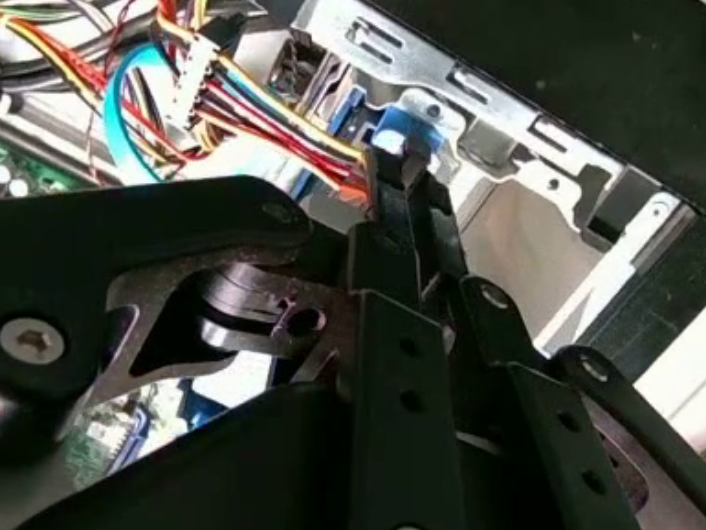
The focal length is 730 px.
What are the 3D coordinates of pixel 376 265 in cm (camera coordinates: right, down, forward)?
(0.4, 0.0, 11.9)

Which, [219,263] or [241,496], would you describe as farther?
[219,263]

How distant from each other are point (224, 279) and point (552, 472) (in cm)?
5.4

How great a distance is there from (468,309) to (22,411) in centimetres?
7.9

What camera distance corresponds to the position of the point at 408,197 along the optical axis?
157 mm

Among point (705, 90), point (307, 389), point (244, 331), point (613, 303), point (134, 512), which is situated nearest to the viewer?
point (134, 512)

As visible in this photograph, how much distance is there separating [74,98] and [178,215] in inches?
10.30

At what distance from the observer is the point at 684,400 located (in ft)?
1.360

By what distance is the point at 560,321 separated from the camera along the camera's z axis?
0.622 ft

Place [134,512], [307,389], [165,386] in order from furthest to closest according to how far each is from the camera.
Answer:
1. [165,386]
2. [307,389]
3. [134,512]

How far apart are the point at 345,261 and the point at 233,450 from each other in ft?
0.165

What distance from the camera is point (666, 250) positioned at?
174mm

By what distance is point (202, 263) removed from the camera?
4.00 inches

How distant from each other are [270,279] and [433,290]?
0.117 ft

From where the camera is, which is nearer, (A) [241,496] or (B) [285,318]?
(A) [241,496]

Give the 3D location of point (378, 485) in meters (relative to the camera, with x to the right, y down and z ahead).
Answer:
(0.002, 0.021, 0.069)

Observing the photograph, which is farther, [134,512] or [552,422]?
[552,422]

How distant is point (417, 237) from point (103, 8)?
22.5 centimetres

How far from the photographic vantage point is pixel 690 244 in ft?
0.566

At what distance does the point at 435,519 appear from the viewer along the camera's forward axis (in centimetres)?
6.9

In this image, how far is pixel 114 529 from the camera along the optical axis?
0.063 m

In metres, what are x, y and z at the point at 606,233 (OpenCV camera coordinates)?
(0.061, -0.008, 0.176)

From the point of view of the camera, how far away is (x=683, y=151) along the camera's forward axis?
0.529 feet
